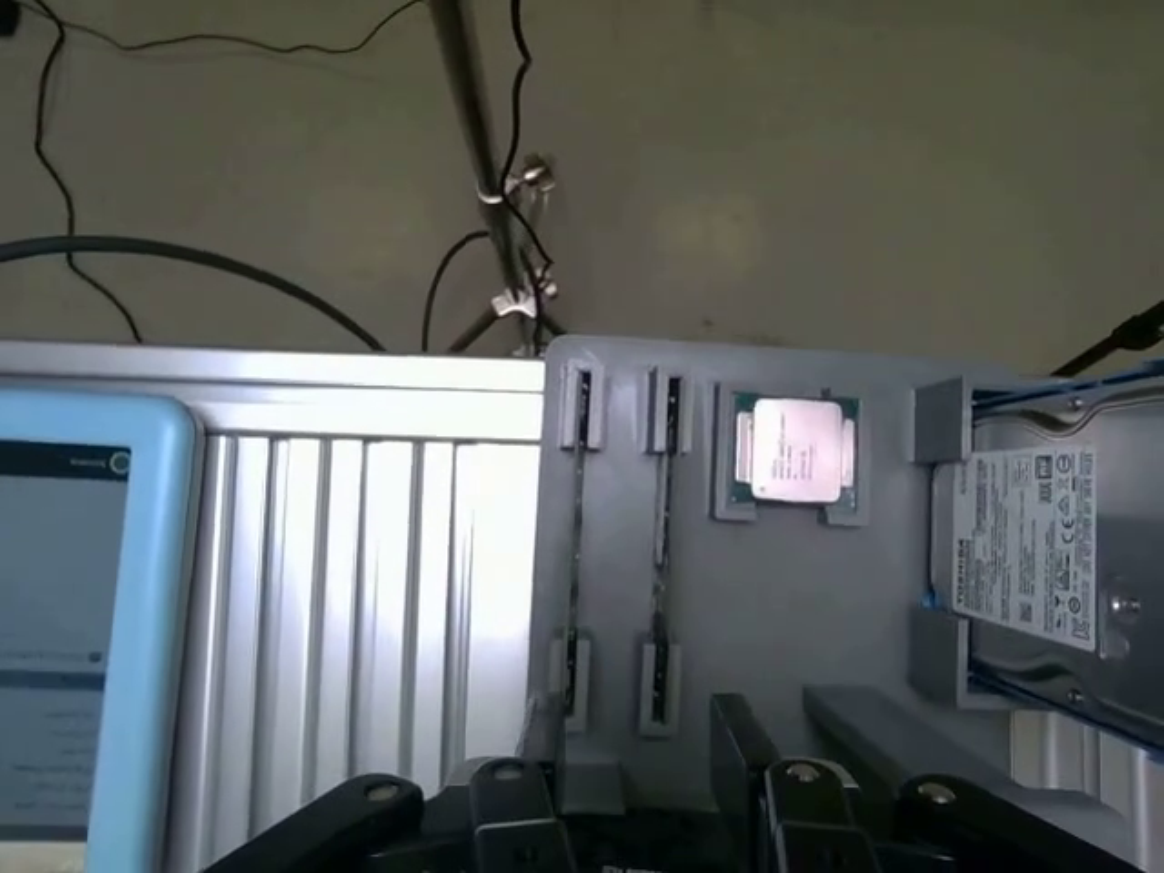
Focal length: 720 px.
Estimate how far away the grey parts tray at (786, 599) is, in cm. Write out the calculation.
Physical size ≈ 16.8 cm
Opposite edges: (535, 573), (926, 571)
Size in pixels = sqrt((926 - 535)^2 + (573 - 571)^2) = 391 px
Depth = focal length * physical size / size in pixels = 720 * 16.8 / 391 = 30.9 cm
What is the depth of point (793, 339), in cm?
119.8
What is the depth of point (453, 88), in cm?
37.0
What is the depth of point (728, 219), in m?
1.214
